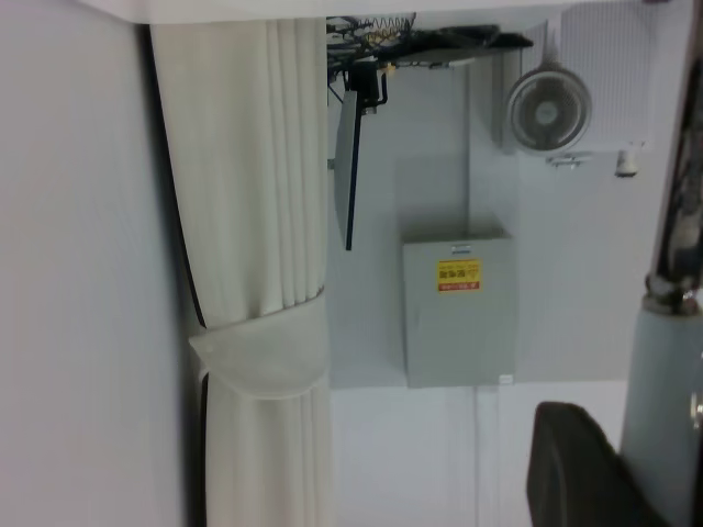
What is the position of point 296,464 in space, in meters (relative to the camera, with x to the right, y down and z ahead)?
(-0.057, 0.226, 0.772)

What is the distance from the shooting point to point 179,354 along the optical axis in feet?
2.439

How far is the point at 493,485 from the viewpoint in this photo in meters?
3.156

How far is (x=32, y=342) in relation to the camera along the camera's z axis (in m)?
0.429

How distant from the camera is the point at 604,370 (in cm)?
302.9

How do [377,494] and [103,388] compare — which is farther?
[377,494]

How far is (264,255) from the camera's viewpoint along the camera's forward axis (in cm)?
72.3

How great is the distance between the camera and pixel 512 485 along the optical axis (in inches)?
124.39

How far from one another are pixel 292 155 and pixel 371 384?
7.953 ft

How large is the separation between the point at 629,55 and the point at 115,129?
240.4 cm

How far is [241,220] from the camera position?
2.337 feet

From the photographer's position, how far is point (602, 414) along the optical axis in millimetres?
3078

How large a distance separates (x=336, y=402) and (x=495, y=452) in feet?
2.562

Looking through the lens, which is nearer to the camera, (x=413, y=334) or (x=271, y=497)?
(x=271, y=497)

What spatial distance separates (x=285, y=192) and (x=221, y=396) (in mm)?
239

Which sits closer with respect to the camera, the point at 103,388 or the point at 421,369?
the point at 103,388

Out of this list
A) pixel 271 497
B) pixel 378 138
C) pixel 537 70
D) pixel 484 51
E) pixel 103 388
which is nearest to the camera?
pixel 103 388

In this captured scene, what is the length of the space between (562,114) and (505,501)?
1.812m

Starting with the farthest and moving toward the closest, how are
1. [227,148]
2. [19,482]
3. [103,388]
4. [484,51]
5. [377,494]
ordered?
[377,494]
[484,51]
[227,148]
[103,388]
[19,482]

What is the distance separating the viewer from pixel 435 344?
2.971m

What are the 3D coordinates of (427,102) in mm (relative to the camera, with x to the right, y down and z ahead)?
(339, -691, 2772)

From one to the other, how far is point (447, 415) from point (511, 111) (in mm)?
1405

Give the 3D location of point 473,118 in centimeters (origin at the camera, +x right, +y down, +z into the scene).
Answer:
(53.1, -62.9, 278.2)
